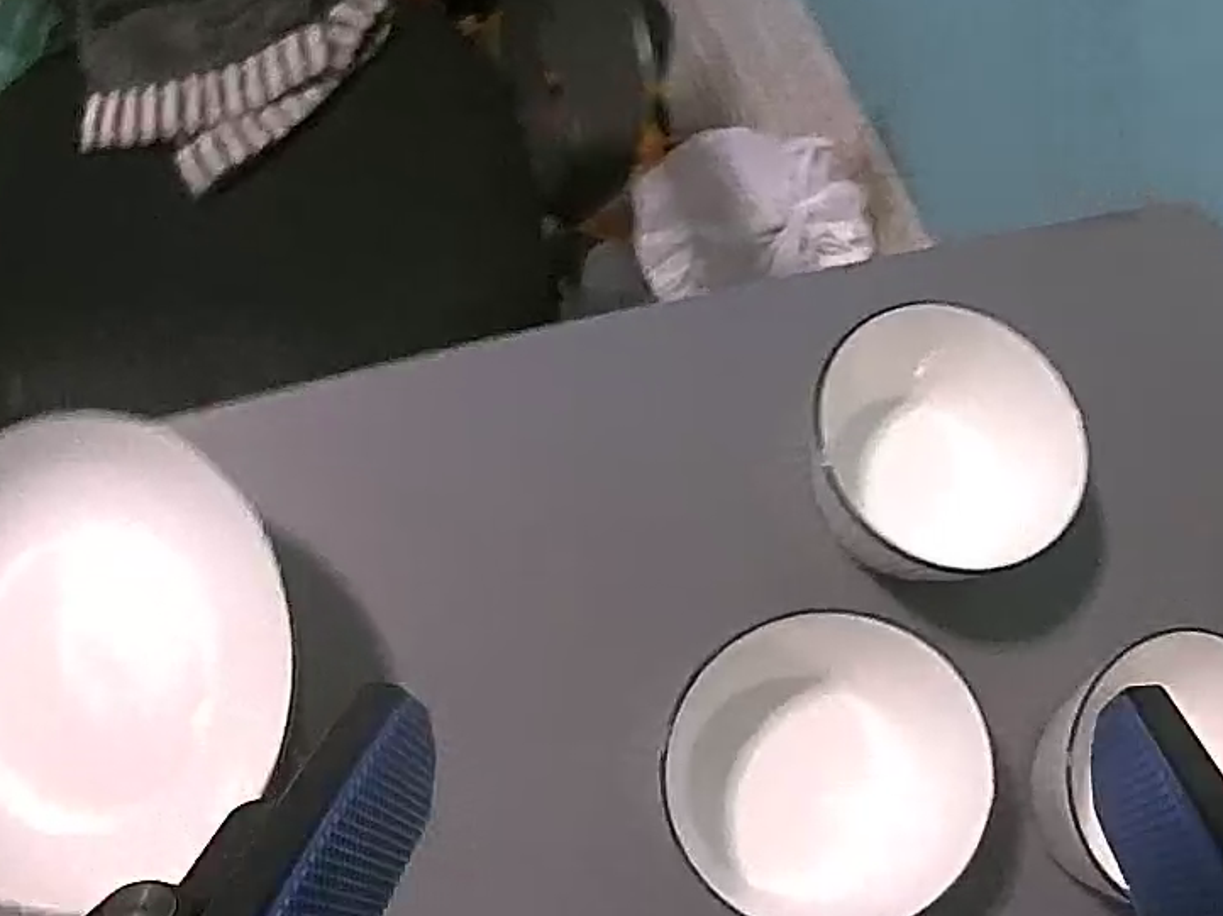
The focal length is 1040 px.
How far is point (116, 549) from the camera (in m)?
0.317
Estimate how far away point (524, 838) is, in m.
0.336
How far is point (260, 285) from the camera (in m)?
0.628
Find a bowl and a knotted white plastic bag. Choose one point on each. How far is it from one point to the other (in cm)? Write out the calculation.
Bowl: at (947, 434), depth ≈ 43.0 cm
Knotted white plastic bag: at (741, 205), depth ≈ 86.4 cm
Gap in the image plane ≈ 21.0 cm
Depth gap = 86.4 - 43.0 = 43.4 cm
Straight-line distance = √(gap in the image plane² + depth gap²) = √(21.0² + 43.4²) = 48.2 cm
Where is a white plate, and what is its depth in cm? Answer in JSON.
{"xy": [82, 625], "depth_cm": 30.8}
